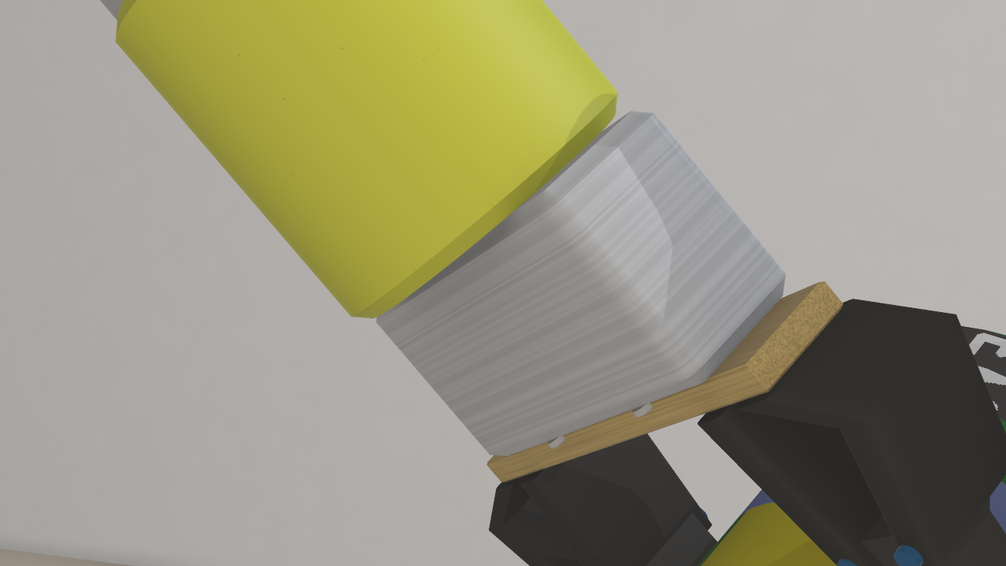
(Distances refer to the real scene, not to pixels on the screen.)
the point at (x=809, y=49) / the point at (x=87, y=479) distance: 72.3 in.
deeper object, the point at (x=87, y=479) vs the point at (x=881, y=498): The point at (x=87, y=479).
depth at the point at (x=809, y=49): 113.0 in.
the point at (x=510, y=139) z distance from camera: 10.7 in.
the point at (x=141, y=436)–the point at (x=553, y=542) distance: 127.6 in.
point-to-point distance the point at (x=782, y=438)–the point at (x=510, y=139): 2.7 in.
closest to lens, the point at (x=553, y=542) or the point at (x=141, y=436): The point at (x=553, y=542).
